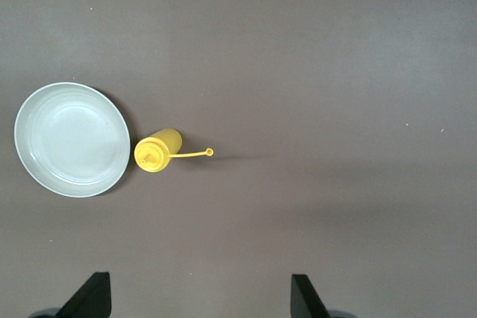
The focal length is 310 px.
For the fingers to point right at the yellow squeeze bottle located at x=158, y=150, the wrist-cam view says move up.
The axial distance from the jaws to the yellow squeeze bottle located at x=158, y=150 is 24.3 cm.
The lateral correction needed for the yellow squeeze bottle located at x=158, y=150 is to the left.
